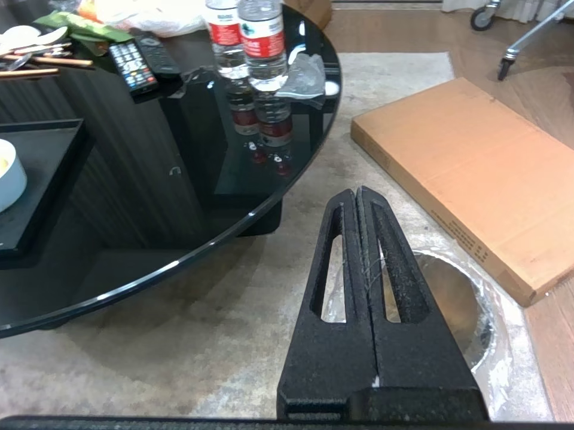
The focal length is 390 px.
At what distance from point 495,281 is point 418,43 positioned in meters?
1.171

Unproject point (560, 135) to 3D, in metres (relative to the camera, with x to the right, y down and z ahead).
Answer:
(0.891, -0.259, 1.161)

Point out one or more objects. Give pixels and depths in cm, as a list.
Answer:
- trash bin [461, 298]: 56.0 cm

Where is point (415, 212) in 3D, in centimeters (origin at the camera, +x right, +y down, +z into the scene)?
(35.4, -0.5, 102.5)

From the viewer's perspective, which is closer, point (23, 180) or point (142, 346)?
point (23, 180)

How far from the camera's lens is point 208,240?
455 millimetres

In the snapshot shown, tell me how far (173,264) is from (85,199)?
0.568 feet

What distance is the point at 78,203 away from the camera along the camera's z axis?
518 mm

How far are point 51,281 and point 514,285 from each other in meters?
0.838

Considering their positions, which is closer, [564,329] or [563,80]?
[564,329]

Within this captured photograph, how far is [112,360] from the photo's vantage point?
0.845 meters

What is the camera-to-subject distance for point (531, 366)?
2.408 feet

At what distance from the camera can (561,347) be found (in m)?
0.754

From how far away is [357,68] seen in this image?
59.44 inches

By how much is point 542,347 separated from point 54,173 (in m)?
0.938

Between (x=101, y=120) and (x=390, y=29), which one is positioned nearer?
(x=101, y=120)

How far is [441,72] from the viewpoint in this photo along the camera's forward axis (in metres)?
1.447

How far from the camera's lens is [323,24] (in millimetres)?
1717
